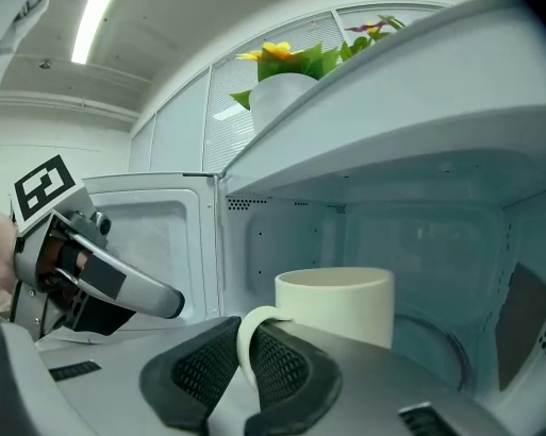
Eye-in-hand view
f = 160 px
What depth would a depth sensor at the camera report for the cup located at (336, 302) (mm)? 84 mm
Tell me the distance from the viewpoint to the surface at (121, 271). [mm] 77 mm
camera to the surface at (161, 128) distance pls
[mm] 1481 mm
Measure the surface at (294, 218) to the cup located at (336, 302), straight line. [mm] 199 mm
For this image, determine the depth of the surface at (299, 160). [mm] 83 mm
